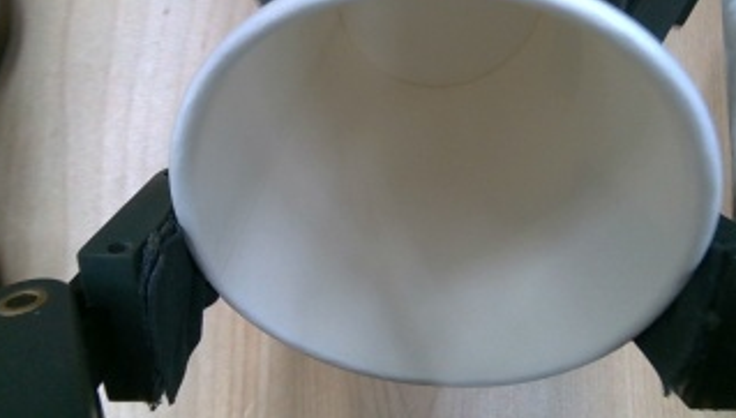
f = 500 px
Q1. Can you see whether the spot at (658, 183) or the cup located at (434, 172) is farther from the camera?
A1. cup located at (434, 172)

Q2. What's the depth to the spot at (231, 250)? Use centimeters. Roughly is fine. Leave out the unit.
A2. 8

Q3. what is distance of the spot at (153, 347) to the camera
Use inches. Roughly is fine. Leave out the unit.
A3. 3

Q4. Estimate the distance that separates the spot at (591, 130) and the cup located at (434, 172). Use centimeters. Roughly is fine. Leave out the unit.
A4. 3

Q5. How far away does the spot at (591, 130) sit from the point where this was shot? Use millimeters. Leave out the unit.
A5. 84

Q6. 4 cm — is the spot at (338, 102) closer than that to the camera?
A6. No.

